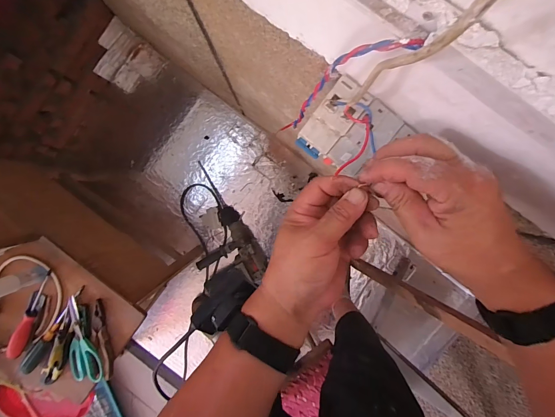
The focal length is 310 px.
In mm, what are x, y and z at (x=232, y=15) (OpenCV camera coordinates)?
(-54, -227, 367)

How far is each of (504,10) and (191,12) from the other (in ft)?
1.427

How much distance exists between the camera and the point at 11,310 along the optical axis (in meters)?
0.689

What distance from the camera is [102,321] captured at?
644mm

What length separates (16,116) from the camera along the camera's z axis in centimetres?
88.2

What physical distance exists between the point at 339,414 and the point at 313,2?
0.725 metres

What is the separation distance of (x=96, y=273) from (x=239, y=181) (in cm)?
56.9

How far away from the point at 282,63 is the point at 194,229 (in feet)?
2.732

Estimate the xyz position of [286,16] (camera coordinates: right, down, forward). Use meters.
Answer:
(0.008, -0.172, 0.282)

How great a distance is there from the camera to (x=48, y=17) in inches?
30.38

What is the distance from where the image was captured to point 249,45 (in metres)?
0.424

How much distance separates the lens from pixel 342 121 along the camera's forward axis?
30.2 centimetres

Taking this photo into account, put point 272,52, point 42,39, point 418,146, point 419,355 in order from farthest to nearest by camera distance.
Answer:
point 419,355 → point 42,39 → point 272,52 → point 418,146

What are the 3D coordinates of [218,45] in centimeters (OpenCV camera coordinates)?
(-10.0, -27.3, 52.1)

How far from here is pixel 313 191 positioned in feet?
0.970

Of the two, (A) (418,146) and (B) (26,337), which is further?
(B) (26,337)

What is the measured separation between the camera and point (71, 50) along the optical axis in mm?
899

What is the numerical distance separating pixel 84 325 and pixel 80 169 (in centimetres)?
80.1

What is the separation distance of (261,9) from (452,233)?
25.8 centimetres

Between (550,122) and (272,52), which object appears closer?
(550,122)

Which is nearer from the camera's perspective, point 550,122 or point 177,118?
point 550,122

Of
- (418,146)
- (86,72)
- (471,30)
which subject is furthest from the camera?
(86,72)

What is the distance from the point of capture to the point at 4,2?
0.640 m
